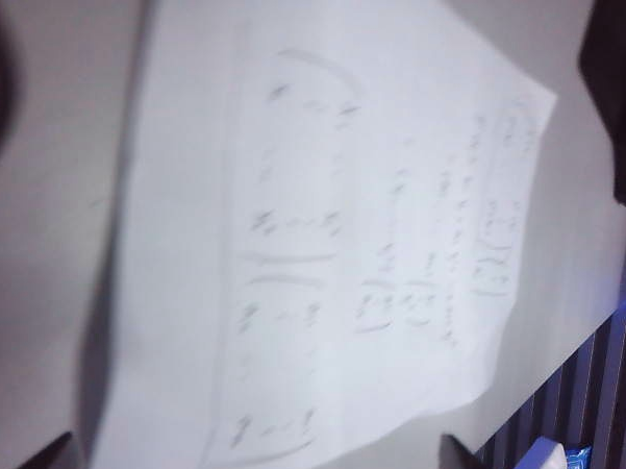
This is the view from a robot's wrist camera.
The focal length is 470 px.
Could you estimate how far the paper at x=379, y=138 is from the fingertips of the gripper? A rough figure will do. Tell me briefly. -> From the fingertips, the distance to the paper at x=379, y=138 comes to 6 in.
